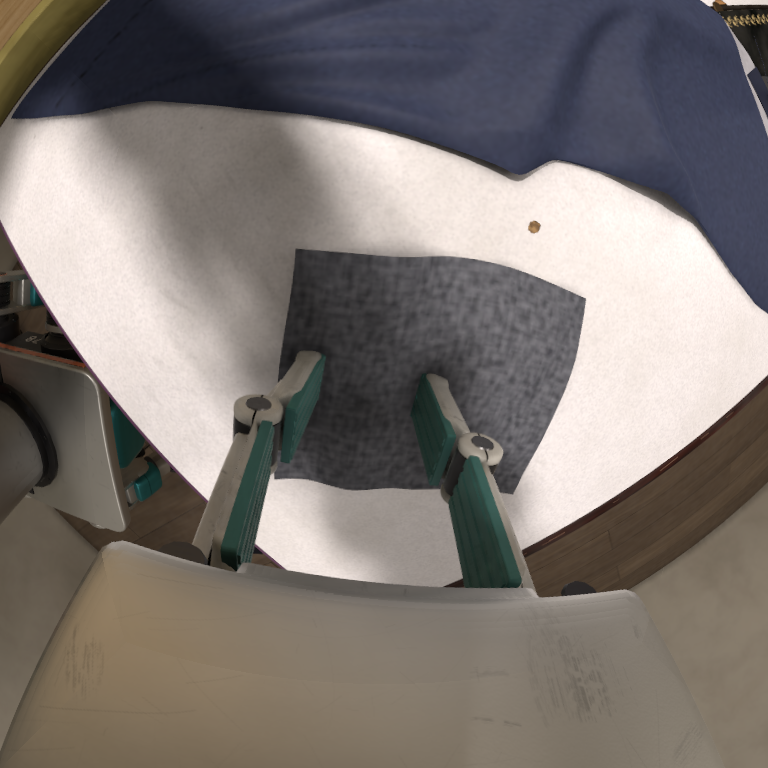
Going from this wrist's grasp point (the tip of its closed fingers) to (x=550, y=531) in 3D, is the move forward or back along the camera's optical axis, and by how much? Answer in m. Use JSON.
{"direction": "forward", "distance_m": 0.074}

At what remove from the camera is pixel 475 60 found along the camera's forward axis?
12.4 cm

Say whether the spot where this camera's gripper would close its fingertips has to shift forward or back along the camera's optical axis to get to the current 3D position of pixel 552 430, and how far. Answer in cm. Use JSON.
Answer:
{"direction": "forward", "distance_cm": 3.6}

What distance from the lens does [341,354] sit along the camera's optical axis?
0.182 m

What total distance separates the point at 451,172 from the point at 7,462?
615 mm

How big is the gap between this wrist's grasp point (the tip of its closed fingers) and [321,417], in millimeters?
36

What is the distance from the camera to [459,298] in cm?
17.3

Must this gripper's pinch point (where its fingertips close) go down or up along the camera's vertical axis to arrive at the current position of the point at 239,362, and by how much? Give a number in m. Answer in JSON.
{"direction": "up", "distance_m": 0.019}

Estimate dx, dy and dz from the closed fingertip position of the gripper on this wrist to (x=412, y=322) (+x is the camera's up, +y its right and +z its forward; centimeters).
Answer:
(3.7, 2.1, 0.4)

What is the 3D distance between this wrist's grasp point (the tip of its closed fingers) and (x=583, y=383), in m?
0.123

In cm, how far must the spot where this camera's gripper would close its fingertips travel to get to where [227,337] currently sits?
7.6

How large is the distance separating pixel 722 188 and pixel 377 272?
8.74 inches

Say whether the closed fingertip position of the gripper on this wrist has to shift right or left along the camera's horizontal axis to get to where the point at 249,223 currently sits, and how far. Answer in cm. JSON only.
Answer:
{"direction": "left", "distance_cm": 5.3}

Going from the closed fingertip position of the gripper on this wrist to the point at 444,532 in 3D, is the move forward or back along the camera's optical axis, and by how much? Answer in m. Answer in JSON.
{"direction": "forward", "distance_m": 0.065}

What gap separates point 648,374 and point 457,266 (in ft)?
0.464

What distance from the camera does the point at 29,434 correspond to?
0.389m

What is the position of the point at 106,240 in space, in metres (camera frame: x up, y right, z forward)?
(0.073, -0.142, 0.149)

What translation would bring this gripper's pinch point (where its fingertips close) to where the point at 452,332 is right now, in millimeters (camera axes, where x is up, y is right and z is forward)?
(33, 40, 8)

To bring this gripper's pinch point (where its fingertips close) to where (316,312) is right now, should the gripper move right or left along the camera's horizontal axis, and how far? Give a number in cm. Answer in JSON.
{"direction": "left", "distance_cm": 2.4}

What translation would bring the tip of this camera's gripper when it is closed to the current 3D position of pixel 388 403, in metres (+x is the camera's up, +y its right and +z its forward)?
(-0.002, 0.010, 0.022)
